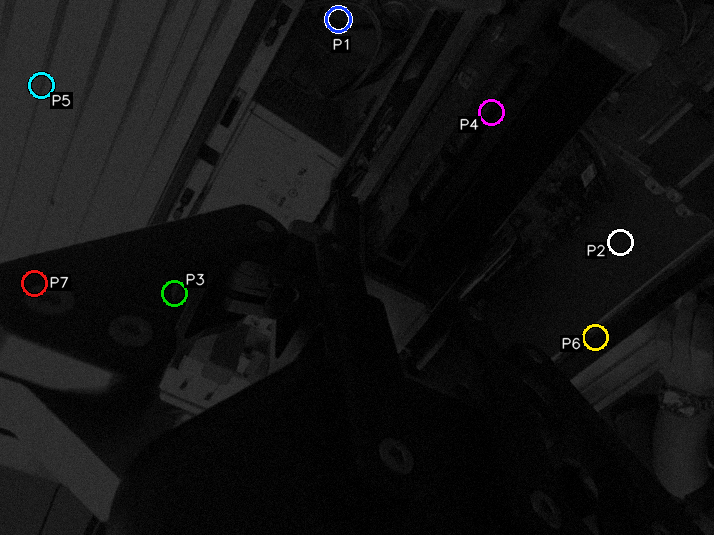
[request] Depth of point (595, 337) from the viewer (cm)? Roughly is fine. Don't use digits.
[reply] Thirty-six centimetres.
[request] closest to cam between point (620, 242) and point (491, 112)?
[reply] Point (491, 112).
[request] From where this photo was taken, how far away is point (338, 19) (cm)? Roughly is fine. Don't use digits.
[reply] Thirty-eight centimetres.
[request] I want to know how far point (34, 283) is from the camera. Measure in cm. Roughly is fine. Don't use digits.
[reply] Seven centimetres.
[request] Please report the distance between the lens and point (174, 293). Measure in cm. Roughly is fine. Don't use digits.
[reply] Nine centimetres.
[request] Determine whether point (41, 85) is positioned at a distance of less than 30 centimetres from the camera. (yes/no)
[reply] No.
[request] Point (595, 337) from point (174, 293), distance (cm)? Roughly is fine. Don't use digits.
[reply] Thirty-six centimetres.
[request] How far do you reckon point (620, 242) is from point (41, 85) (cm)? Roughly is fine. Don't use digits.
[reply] Fifty-seven centimetres.
